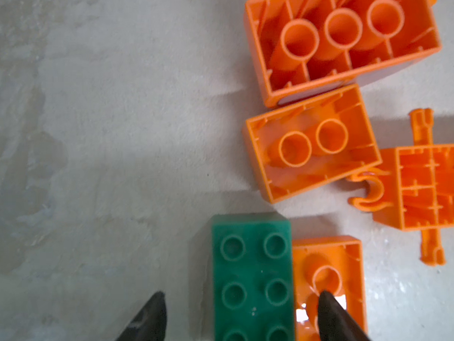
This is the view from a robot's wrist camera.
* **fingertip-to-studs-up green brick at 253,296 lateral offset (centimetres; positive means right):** 0.6
